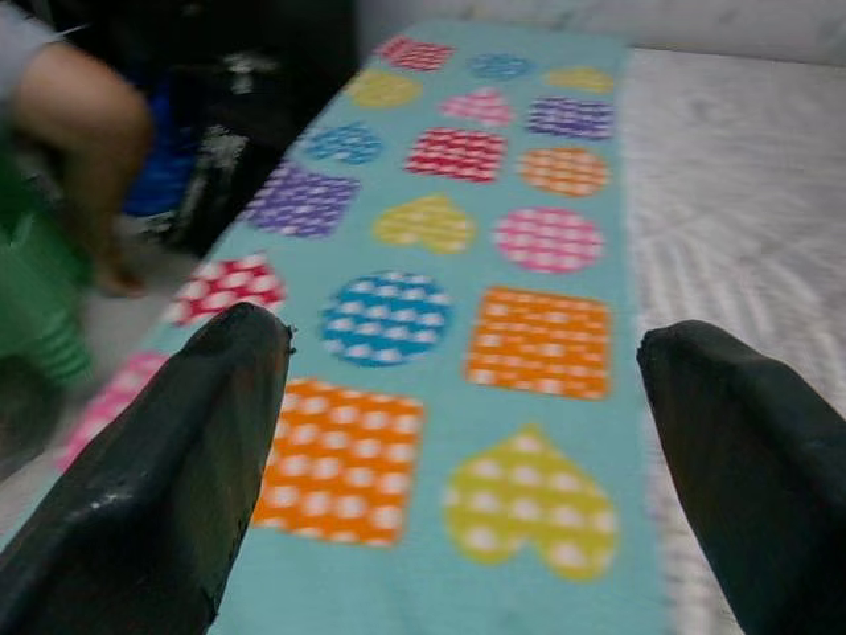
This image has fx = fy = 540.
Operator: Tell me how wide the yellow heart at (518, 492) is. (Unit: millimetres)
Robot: It's about 121 mm across.
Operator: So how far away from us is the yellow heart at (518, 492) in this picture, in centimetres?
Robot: 42.2 cm or so.
